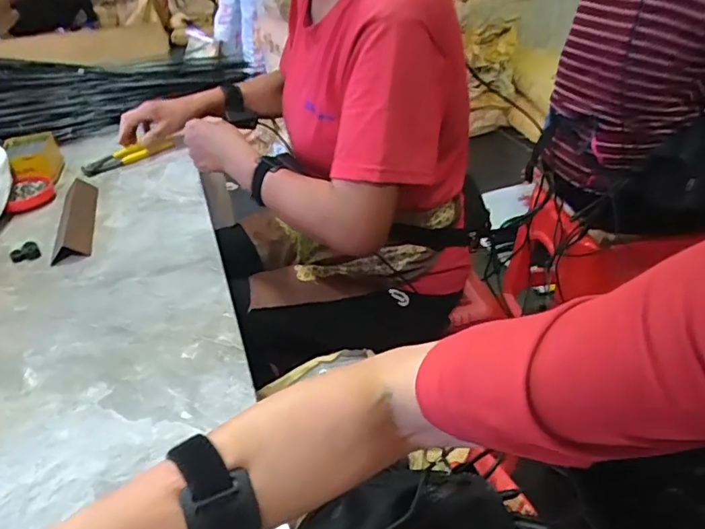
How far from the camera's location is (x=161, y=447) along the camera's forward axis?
440 millimetres

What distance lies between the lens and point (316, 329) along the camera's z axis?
2.801 ft

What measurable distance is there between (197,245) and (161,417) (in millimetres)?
288

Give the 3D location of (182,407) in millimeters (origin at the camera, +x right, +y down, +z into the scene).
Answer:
(-154, 129, 471)

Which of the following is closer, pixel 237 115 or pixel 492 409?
pixel 492 409

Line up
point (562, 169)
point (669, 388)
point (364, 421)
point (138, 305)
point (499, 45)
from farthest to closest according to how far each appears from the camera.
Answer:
1. point (499, 45)
2. point (562, 169)
3. point (138, 305)
4. point (364, 421)
5. point (669, 388)

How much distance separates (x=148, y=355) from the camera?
52.7 centimetres

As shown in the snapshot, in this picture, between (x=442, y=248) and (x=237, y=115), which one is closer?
(x=442, y=248)

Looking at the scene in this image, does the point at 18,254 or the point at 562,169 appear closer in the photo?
the point at 18,254

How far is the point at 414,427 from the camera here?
306mm

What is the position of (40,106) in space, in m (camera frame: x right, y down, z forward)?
(-0.636, -0.323, 1.062)

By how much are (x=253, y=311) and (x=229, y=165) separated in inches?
9.17

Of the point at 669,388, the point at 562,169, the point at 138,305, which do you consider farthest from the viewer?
the point at 562,169

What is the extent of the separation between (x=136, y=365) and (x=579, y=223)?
0.850m

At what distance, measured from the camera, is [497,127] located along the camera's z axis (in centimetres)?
254.9

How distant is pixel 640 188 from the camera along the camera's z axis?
3.122ft

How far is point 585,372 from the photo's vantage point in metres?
0.232

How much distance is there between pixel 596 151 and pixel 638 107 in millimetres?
110

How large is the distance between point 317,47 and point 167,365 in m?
0.451

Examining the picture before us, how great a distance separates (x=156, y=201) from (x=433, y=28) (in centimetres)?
47.7

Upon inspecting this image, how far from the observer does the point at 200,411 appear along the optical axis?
0.466m

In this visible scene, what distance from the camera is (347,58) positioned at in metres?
0.611

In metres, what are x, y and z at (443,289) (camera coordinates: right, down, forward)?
(0.152, 0.042, 0.866)
